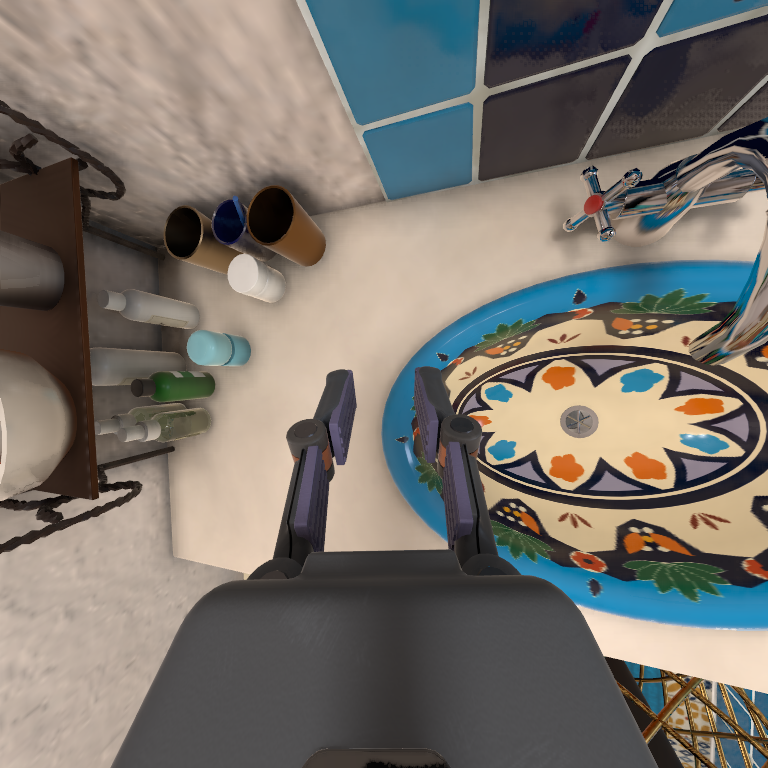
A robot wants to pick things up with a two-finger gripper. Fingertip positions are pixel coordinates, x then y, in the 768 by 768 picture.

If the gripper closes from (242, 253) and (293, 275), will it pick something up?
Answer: No

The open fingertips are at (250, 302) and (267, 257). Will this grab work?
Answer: Yes

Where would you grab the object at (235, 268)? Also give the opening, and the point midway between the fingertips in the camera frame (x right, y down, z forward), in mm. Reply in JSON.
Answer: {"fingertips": [[253, 302], [270, 260]], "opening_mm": 58, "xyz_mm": [-162, -136, 358]}

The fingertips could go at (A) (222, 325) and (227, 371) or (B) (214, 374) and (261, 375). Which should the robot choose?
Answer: A

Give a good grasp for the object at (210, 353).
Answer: [[218, 373], [221, 325]]

